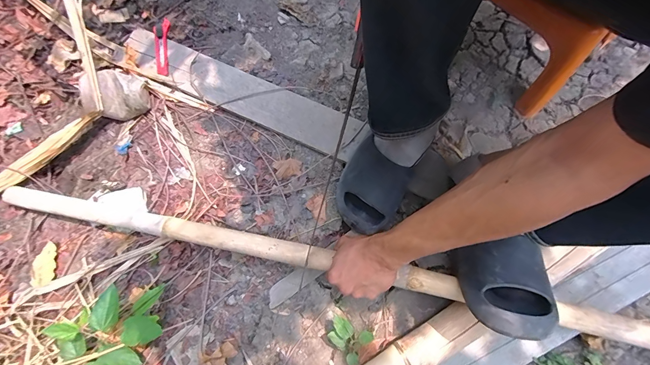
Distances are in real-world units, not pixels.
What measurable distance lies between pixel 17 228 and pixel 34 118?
234 millimetres

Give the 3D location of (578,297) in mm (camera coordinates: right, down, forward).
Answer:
(431, 196, 516)

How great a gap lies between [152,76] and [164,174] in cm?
21.2

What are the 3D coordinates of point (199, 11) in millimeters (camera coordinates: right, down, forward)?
(-306, -414, 743)

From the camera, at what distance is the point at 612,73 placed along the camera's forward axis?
0.663m

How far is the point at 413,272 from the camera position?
48.4 centimetres

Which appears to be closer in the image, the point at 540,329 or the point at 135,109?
the point at 540,329

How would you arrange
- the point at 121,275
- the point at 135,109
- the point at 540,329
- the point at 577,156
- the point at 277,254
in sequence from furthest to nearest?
1. the point at 135,109
2. the point at 121,275
3. the point at 277,254
4. the point at 540,329
5. the point at 577,156

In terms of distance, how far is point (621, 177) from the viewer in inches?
9.45

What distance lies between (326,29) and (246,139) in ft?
1.091

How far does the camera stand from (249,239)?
52.0cm

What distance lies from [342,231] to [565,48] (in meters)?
0.504

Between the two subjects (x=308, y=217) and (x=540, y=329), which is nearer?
(x=540, y=329)

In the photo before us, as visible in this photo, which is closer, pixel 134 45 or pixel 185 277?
pixel 185 277

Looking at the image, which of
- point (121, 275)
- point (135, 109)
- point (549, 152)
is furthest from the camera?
point (135, 109)

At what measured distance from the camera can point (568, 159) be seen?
0.848 feet

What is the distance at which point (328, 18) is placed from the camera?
28.86 inches

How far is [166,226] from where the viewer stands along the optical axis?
0.532 metres

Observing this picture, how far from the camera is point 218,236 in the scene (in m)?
0.521

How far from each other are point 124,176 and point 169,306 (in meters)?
0.277

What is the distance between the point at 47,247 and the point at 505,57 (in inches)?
39.24

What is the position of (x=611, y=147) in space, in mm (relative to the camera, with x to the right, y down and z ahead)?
(216, -27, 229)

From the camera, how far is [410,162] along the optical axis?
53.2 centimetres
